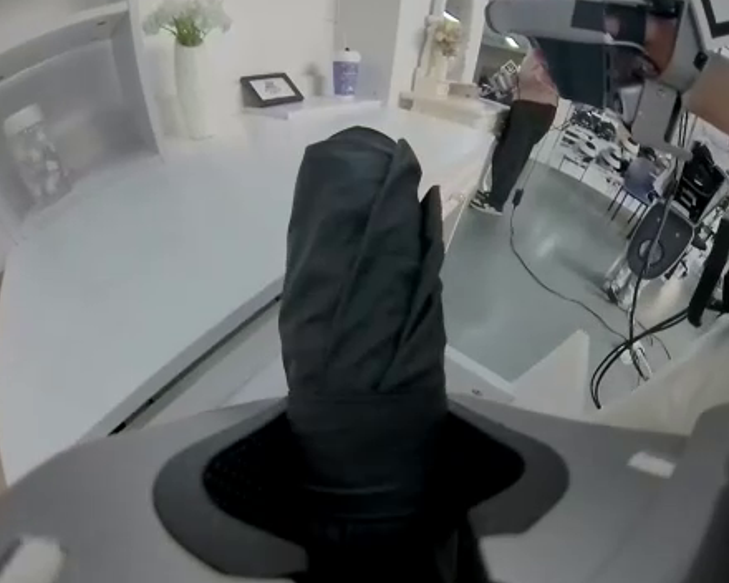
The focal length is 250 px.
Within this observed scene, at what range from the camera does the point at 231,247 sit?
0.19 m

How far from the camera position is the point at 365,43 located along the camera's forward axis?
1.964 feet

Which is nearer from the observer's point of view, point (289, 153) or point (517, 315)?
point (289, 153)

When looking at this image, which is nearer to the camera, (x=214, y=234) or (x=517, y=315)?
(x=214, y=234)

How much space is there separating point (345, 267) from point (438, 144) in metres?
0.48

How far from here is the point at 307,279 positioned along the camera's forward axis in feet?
0.29

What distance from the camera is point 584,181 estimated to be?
2786 mm

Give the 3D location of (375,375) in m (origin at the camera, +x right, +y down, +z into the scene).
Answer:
(0.004, 0.030, 0.087)

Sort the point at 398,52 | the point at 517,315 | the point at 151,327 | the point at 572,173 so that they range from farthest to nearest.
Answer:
the point at 572,173 → the point at 517,315 → the point at 398,52 → the point at 151,327

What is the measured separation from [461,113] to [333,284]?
4.485 ft

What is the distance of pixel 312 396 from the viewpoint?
0.286 ft

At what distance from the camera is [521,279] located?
4.434 feet

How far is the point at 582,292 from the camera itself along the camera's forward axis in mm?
1339

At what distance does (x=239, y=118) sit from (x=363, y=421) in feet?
2.27

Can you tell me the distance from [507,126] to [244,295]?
1.92 meters

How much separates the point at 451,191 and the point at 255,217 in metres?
0.41

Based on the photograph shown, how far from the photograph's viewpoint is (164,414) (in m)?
0.21

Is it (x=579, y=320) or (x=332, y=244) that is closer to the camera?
(x=332, y=244)

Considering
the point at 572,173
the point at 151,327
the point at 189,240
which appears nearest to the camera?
the point at 151,327

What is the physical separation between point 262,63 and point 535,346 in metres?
1.54

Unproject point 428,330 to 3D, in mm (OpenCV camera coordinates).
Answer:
(24, 15, 92)

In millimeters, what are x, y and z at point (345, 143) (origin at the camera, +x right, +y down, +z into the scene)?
(-8, -62, 95)

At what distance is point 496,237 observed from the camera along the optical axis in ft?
5.24
